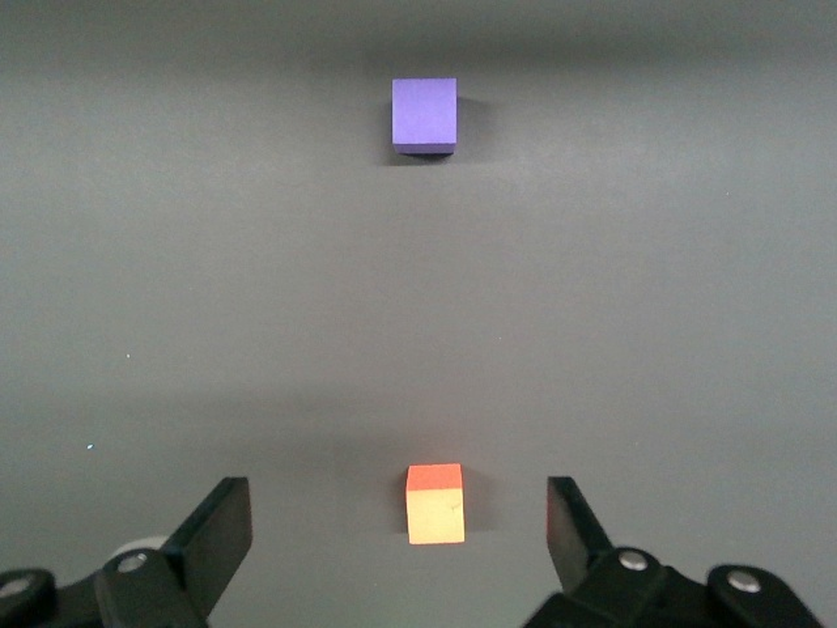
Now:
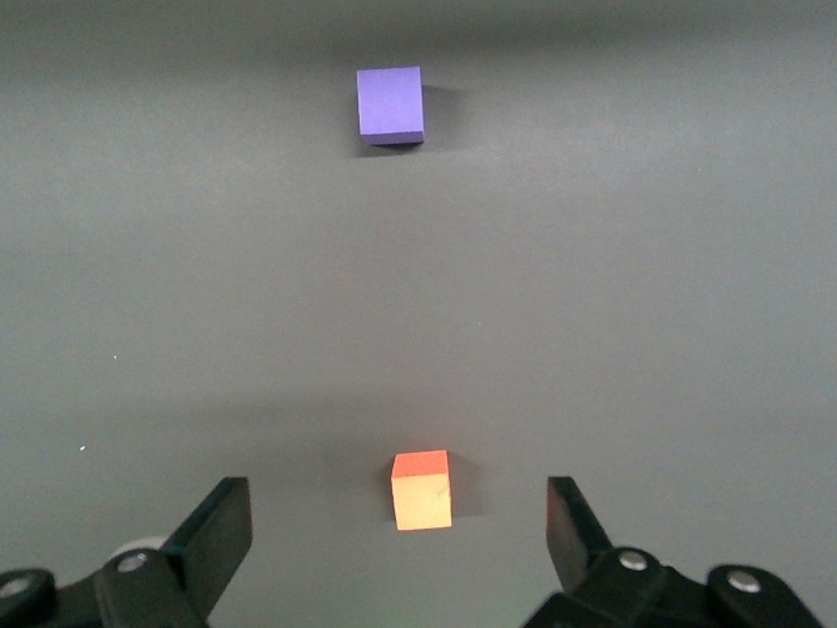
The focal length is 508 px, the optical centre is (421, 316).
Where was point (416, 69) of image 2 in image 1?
[453, 81]
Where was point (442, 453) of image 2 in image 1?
[456, 467]
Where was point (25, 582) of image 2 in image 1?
on the gripper
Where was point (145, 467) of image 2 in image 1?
[153, 469]
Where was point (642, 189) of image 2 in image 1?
[670, 210]
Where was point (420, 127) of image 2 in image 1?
[453, 138]
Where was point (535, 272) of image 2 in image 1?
[559, 289]
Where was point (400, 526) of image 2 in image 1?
[413, 539]
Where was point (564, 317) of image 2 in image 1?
[585, 334]
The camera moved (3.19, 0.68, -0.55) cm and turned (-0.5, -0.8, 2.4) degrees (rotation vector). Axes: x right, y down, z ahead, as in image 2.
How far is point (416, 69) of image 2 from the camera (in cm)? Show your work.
In image 1: (453, 81)
Lens distortion: small
Without the rotation = (453, 81) rotated by (0.5, 0.8, -2.4) degrees = (450, 74)
Disparity in x = 450 − 416 = 34 px
Pixels from centre = 450 − 421 = 29 px
Depth = (focal length × move right − pixels from centre × move ahead) ÷ disparity = (508 × 3.19 − 29 × (-0.55)) ÷ 34 = (1620.52 − (-15.95)) ÷ 34 = 1636.47 ÷ 34 = 48.1 cm
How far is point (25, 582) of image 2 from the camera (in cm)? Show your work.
In image 1: it moves with the camera, so can't triangulate
Estimated depth ≈ 9.8 cm
